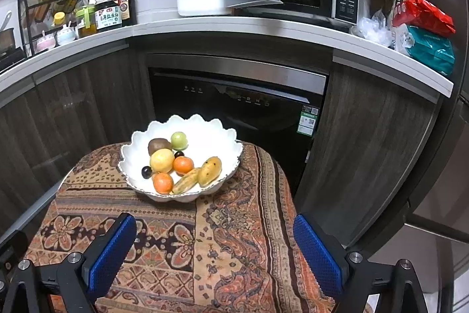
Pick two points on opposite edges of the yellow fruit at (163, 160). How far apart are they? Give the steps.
Actual span ≈ 5.4 cm
Opposite edges: (149, 160), (173, 160)
Span in pixels = 173 − 149 = 24 px
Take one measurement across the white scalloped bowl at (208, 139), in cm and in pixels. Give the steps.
Actual span ≈ 27.3 cm
Opposite edges: (121, 158), (239, 158)
Span in pixels = 239 − 121 = 118 px
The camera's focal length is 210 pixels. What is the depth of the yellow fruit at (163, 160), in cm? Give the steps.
Depth = focal length × actual span ÷ span in pixels = 210 × 5.4 ÷ 24 = 47.2 cm
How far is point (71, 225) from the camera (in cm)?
35.9
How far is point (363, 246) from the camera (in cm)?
56.5
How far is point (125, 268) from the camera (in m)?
0.30
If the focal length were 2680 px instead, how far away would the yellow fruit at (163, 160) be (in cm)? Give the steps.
Depth = focal length × actual span ÷ span in pixels = 2680 × 5.4 ÷ 24 = 603.0 cm
